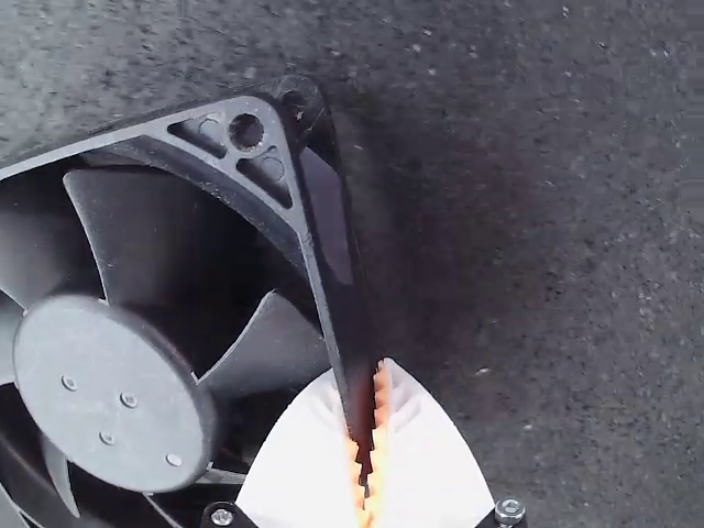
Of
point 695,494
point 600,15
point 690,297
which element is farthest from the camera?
point 695,494

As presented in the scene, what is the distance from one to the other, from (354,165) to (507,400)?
62mm

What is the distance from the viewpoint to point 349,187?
116mm

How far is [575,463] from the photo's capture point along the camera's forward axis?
13.6 centimetres

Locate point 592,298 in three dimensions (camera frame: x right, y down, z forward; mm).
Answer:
(49, 5, 120)

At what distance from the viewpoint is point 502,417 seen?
5.23 inches

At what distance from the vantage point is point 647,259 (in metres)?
0.115

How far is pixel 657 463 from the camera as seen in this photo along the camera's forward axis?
135 millimetres

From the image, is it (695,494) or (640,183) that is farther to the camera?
(695,494)

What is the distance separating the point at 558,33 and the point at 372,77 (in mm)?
37

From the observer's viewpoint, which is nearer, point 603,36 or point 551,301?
point 603,36

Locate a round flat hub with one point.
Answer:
(109, 385)

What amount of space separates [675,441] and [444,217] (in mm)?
87

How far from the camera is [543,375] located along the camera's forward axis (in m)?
0.128

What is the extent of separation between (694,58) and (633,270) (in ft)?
0.158

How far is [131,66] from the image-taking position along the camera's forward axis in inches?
4.26

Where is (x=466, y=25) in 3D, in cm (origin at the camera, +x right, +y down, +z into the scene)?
(1.9, -4.6, 10.1)

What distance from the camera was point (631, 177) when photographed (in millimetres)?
109
